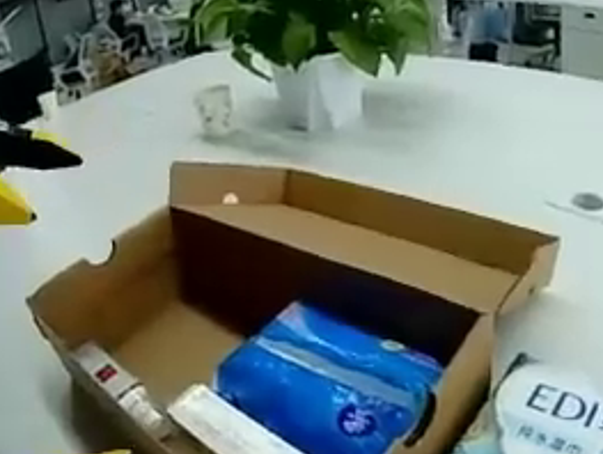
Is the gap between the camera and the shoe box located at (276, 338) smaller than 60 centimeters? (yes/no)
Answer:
yes
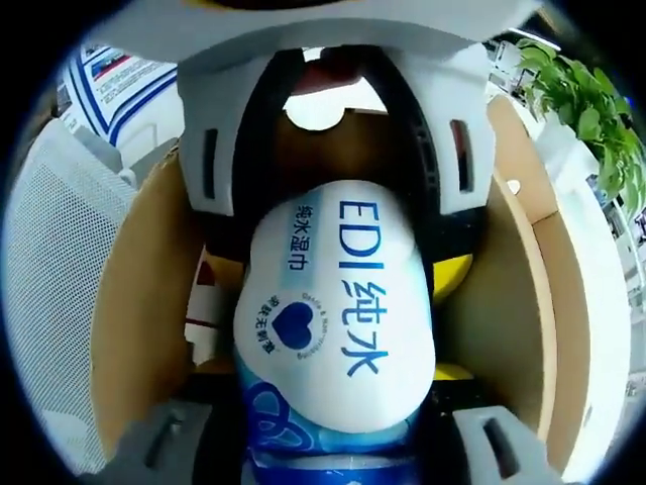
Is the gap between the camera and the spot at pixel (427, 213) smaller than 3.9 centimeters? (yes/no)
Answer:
no
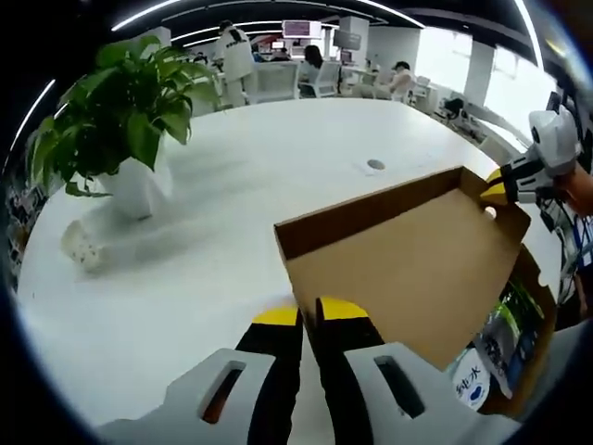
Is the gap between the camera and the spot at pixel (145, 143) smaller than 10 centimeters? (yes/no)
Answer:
no
